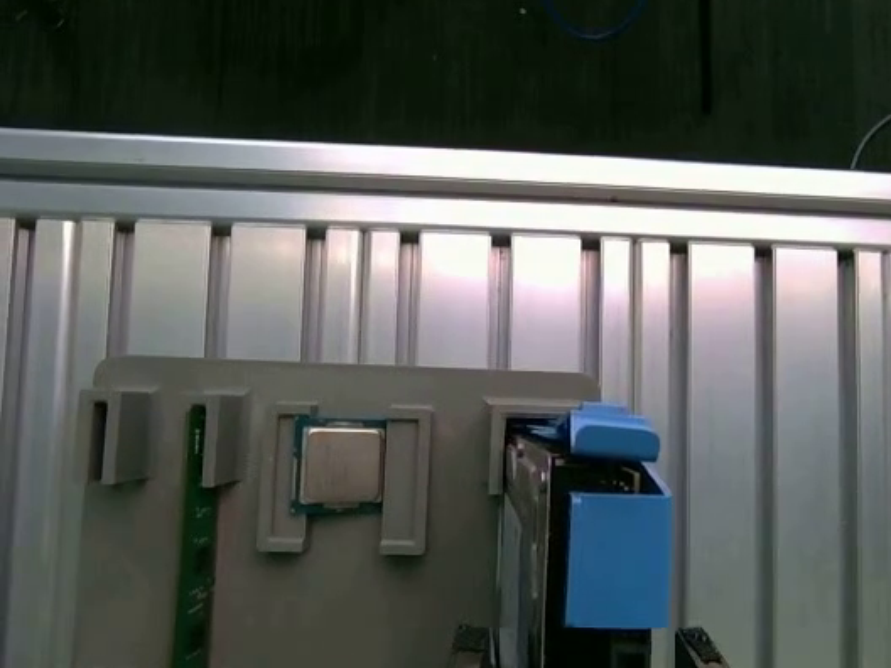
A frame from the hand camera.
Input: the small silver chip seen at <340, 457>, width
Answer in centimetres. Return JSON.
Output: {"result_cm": 3}
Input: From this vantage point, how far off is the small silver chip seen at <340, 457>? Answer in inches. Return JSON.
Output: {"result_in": 10}
